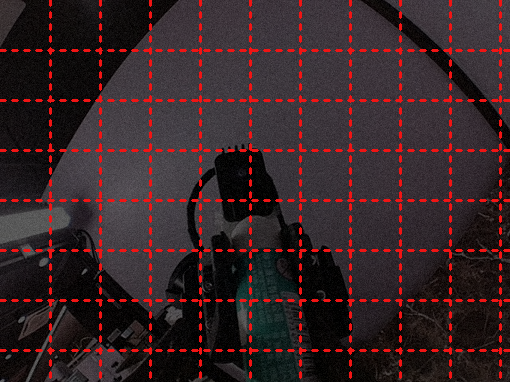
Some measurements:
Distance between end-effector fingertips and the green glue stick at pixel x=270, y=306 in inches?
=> Around 0.8 inches, I'd say.
